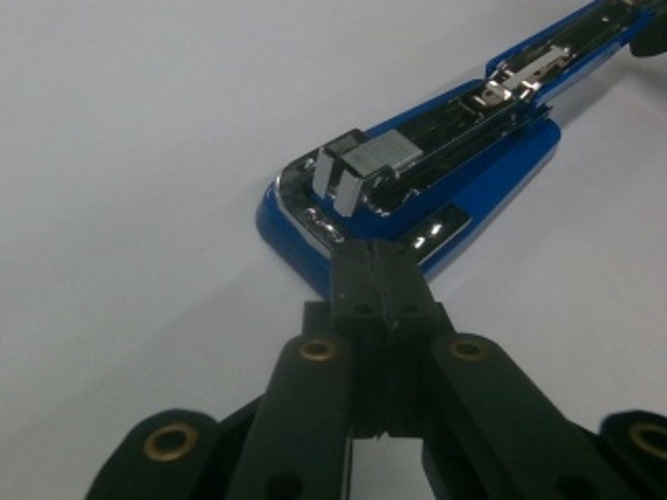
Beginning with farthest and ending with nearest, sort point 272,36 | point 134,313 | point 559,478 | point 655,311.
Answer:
1. point 272,36
2. point 655,311
3. point 134,313
4. point 559,478

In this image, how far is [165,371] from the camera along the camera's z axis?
4.68 inches

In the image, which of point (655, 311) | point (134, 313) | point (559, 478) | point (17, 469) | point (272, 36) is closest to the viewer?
point (559, 478)

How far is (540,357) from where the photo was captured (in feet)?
0.463

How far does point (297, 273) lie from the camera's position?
0.143 m

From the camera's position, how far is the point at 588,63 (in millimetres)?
193

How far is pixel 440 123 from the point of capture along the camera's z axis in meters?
0.150

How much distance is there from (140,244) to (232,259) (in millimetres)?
29

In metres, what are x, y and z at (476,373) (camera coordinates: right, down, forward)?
(0.020, 0.018, 0.065)

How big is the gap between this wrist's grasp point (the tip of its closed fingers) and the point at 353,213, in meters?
0.020

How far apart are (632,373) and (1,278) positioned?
0.630 feet

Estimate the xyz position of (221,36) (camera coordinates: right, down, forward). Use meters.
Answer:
(-0.053, -0.102, 0.214)

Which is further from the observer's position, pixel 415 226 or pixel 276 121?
pixel 276 121

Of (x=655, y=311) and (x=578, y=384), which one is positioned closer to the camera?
(x=578, y=384)

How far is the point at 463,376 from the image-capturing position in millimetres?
65

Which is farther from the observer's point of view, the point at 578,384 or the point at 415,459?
the point at 578,384

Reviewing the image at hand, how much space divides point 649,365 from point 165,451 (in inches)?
6.01

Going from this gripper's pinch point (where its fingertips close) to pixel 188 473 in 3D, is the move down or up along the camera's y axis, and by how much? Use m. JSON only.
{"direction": "down", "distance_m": 0.019}

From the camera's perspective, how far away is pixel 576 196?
189mm

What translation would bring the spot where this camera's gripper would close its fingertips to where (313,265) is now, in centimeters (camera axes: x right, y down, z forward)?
(-1.3, -0.3, 2.3)

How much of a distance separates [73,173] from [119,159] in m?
0.016

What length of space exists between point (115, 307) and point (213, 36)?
0.146 metres

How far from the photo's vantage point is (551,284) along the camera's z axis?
0.159 meters

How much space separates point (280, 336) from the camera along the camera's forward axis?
0.427ft

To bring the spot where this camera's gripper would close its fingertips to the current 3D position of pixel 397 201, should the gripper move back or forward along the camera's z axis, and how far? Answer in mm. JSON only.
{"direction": "forward", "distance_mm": 19}

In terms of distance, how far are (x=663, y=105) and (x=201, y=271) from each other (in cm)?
25.8

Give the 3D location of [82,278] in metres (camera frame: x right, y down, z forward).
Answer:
(-0.073, 0.008, 0.130)
